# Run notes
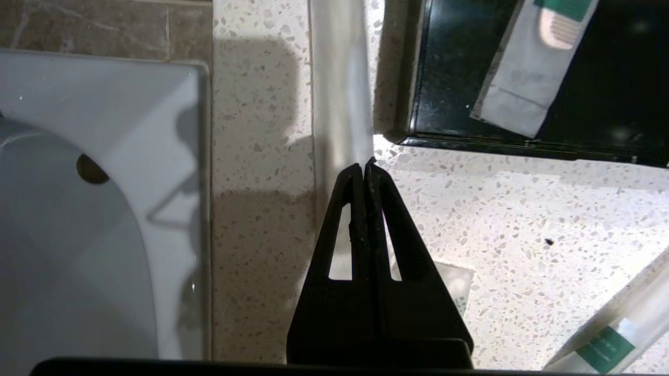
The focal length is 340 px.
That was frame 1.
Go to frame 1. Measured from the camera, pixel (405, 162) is 210mm away.
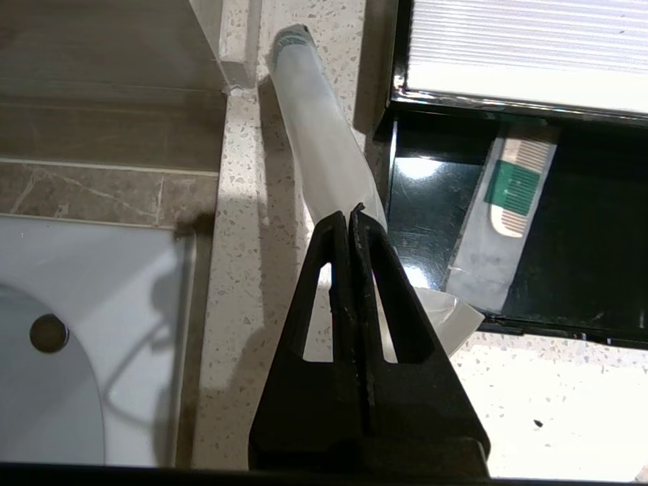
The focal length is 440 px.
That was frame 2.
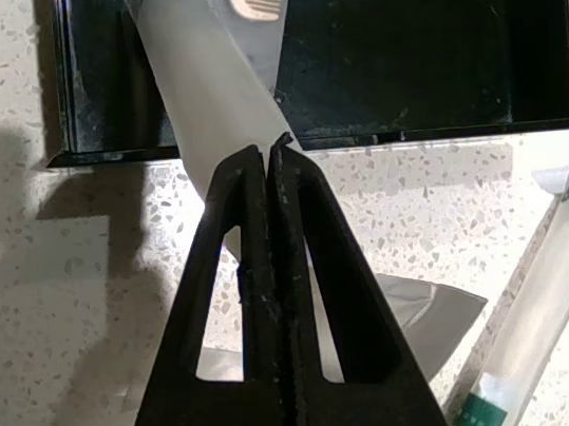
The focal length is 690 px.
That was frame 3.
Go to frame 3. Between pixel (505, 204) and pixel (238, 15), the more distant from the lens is pixel (505, 204).
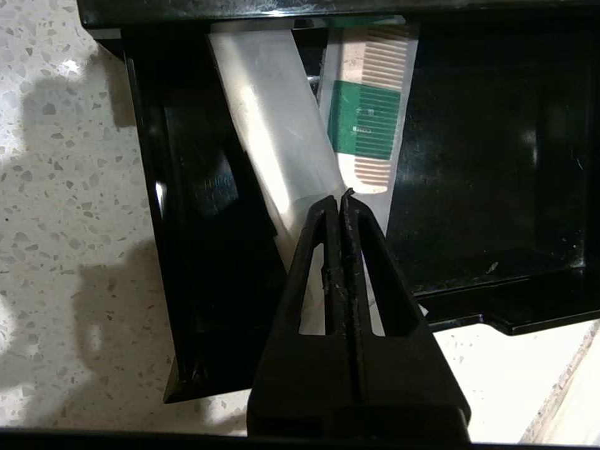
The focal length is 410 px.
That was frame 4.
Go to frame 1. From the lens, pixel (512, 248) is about 225mm away.
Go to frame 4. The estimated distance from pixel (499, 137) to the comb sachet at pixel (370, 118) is 68mm.
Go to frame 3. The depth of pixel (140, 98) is 280mm.
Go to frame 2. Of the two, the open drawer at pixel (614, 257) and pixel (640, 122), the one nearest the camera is pixel (640, 122).
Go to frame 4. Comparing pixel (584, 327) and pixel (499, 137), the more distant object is pixel (584, 327).
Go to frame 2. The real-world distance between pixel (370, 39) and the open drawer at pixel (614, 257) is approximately 215mm.
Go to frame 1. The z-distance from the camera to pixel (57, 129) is 419mm.
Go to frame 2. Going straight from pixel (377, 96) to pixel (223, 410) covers 231mm.
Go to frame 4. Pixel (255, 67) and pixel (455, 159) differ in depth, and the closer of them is pixel (255, 67).
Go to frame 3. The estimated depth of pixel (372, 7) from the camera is 305mm.
